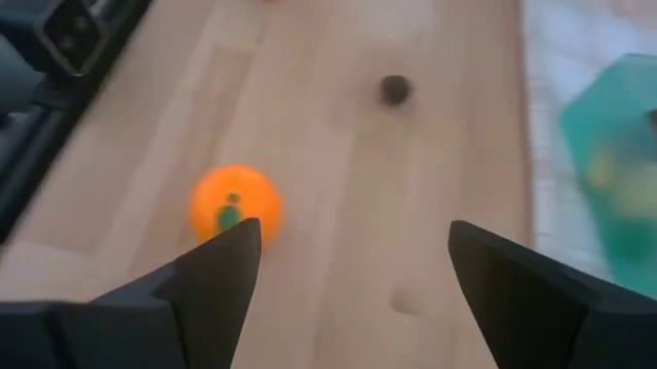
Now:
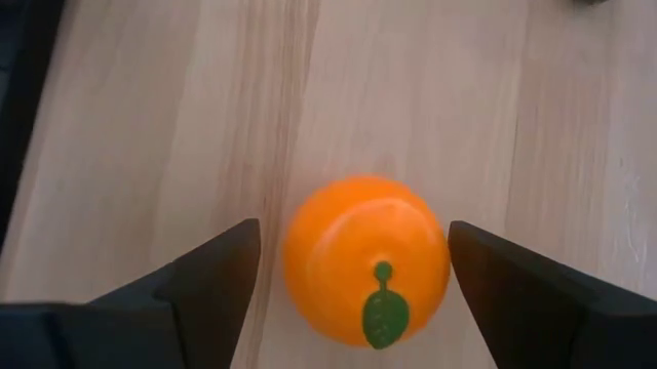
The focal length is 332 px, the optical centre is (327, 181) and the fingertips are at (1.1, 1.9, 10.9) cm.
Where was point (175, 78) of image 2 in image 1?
[153, 123]
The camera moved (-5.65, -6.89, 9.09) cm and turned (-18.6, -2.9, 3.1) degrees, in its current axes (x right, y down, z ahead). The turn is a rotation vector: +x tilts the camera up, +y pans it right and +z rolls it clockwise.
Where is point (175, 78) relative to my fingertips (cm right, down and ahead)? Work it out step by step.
Same point in image 1: (153, 123)
Lens distortion: small
Without the rotation = (153, 123) rotated by (18.6, 2.9, -3.1) degrees = (150, 15)
Parallax in y = 15 - 78 = -63 px
Pixels from centre = 15 - 181 = -166 px
Depth = (focal length * move down - pixels from centre * move ahead) / parallax = (332 * (-6.89) - (-166) * 9.09) / (-63) = (-2287.48 - (-1508.94)) / (-63) = -778.54 / (-63) = 12.4 cm
Right of the camera = (x - centre x) * depth / focal length = (175 - 327) * 12.4 / 332 = -5.7 cm
Down from the camera = (y - centre y) * depth / focal length = (78 - 181) * 12.4 / 332 = -3.8 cm
Offset = (right, down, depth) - fingertips = (-5.7, -3.8, 12.4) - (1.1, 1.9, 10.9) = (-6.8, -5.7, 1.5) cm
Between the fingers? no
